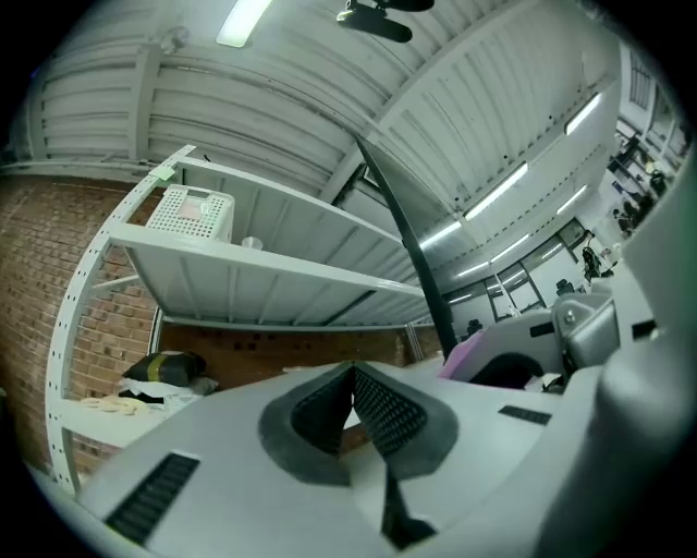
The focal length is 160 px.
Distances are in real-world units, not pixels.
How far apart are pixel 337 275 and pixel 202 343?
2.619ft

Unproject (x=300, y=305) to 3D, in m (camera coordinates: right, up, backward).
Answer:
(-0.225, -0.117, -0.760)

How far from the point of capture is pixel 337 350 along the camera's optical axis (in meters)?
1.15

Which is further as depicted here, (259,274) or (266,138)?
(266,138)

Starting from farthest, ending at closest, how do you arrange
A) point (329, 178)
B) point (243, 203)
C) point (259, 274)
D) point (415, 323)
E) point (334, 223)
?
point (415, 323) → point (329, 178) → point (334, 223) → point (243, 203) → point (259, 274)

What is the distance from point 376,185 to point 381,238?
700 mm

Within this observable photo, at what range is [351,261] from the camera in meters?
1.16

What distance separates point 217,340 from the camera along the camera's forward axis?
28.05 inches

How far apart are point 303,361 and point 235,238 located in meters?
0.83

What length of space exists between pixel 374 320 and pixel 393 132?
5.716ft

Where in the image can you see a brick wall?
(54, 293)

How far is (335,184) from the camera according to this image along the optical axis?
1.40m

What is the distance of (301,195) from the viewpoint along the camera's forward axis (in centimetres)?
65.1

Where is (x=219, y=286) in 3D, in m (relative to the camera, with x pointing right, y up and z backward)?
(-0.429, -0.016, -0.470)

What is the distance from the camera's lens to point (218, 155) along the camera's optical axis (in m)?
1.01

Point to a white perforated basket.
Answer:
[188, 215]

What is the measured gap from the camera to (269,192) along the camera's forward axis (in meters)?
0.60

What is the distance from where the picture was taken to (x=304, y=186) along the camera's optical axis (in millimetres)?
1499

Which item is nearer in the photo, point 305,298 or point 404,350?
point 305,298
